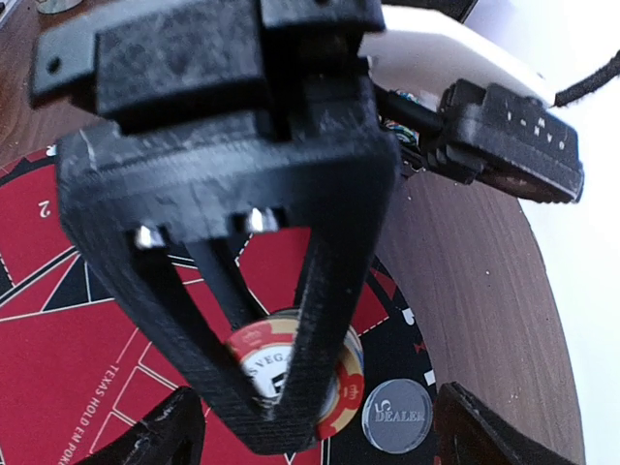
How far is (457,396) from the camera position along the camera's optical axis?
7.9 centimetres

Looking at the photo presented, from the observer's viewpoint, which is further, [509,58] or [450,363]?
[450,363]

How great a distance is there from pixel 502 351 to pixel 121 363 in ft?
1.135

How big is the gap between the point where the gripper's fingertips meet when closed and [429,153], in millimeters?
86

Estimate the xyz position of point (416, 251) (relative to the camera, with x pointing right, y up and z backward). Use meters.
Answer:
(0.096, -0.021, -0.303)

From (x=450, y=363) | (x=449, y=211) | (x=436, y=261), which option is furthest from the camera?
(x=449, y=211)

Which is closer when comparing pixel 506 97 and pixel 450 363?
pixel 506 97

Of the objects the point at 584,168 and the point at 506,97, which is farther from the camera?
the point at 584,168

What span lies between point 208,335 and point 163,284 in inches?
0.69

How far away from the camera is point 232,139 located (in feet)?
0.163

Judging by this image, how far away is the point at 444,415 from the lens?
0.085 meters

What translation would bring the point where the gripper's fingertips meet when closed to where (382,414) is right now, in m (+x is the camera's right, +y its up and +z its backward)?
(0.049, -0.084, -0.126)

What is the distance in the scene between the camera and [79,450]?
5.57 inches

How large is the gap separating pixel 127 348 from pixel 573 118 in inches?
21.26

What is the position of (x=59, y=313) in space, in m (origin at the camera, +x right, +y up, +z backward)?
(-0.175, -0.057, -0.174)

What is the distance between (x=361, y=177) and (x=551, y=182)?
0.067 m

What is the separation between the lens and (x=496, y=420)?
6.5 cm

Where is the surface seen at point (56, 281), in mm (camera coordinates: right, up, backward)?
(-181, -36, -181)

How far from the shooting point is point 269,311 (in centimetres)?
22.9

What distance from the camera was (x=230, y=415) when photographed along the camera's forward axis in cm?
7.3

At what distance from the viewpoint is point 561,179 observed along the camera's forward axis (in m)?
0.078

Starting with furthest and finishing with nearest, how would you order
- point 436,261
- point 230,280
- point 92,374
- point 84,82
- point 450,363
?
point 436,261 → point 450,363 → point 92,374 → point 230,280 → point 84,82

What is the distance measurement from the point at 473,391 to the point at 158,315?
11.90 inches

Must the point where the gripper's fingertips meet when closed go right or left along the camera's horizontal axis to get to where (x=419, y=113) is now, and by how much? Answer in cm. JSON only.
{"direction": "right", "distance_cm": 3.0}

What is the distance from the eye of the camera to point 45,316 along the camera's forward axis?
16.8 centimetres

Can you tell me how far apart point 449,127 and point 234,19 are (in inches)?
2.71

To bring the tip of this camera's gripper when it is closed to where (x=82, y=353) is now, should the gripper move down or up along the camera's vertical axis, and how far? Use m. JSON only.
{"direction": "down", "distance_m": 0.027}
